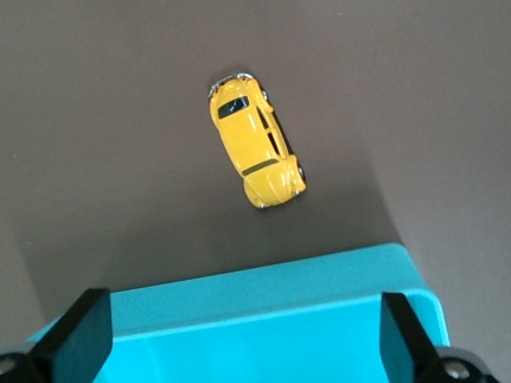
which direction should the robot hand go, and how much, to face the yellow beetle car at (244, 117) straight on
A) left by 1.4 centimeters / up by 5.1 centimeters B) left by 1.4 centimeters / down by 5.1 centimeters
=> A) left by 1.4 centimeters / up by 5.1 centimeters
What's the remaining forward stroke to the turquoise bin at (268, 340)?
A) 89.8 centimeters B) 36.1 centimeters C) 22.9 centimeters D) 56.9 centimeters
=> C) 22.9 centimeters
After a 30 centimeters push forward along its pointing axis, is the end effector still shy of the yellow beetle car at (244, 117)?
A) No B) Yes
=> A) No
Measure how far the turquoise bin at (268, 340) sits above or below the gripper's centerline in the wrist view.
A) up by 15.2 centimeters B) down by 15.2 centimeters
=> B) down by 15.2 centimeters
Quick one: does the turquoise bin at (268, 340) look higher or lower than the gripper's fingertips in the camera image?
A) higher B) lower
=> B) lower
